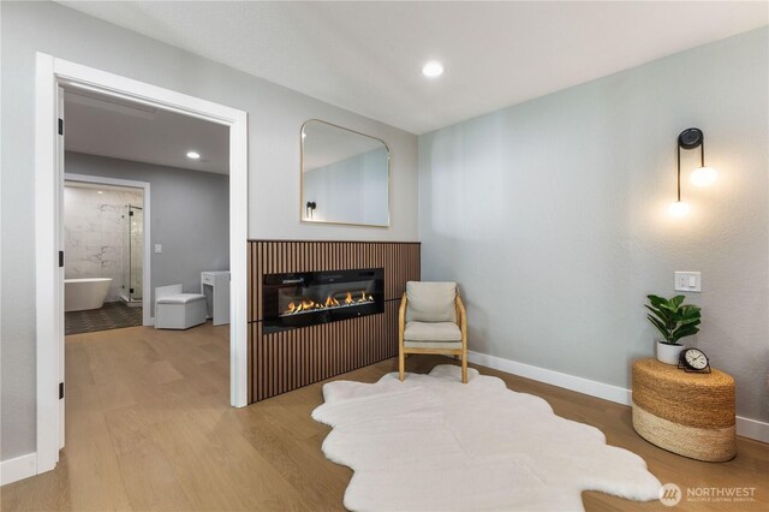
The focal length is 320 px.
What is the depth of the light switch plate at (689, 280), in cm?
221.9
